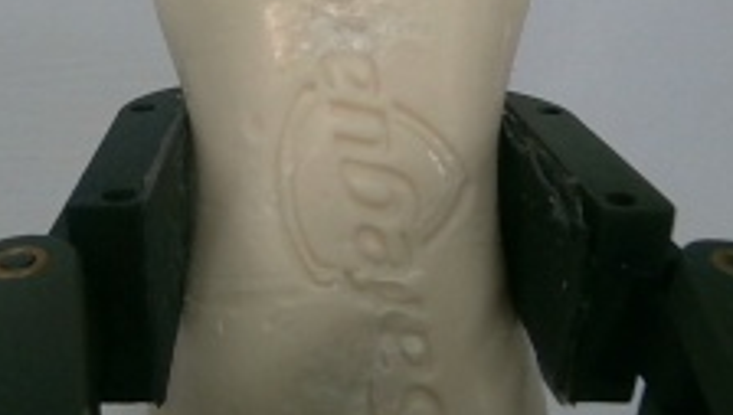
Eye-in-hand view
the point at <613, 377> distance from viewpoint: 8 centimeters
distance the point at <302, 129> to the point at <469, 302>: 3 centimeters
the point at <309, 60> camera depth: 8 centimeters
